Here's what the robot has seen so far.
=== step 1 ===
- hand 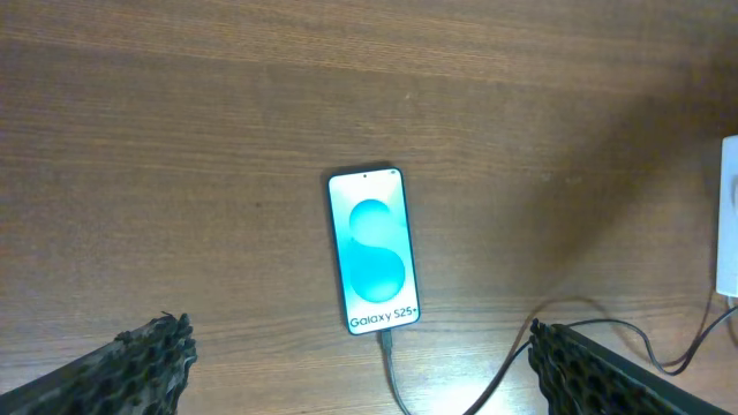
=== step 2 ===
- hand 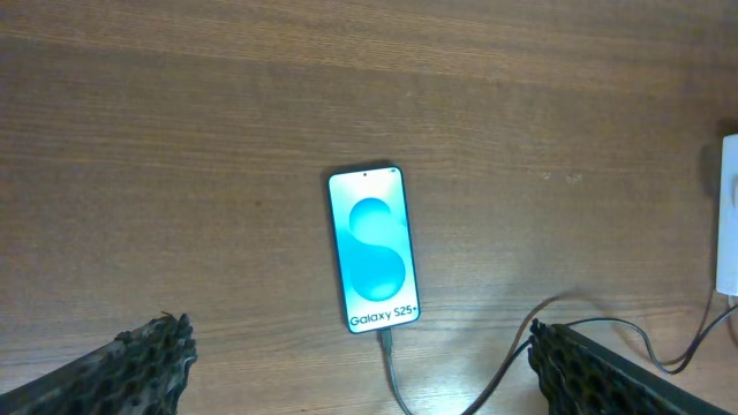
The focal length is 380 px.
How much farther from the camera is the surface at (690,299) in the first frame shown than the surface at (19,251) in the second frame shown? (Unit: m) 0.170 metres
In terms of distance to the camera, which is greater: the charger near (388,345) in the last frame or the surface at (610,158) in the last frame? the surface at (610,158) in the last frame
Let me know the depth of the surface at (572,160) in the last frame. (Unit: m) ~0.429 metres
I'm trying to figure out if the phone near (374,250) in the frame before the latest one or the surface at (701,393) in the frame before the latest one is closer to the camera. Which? the phone near (374,250) in the frame before the latest one
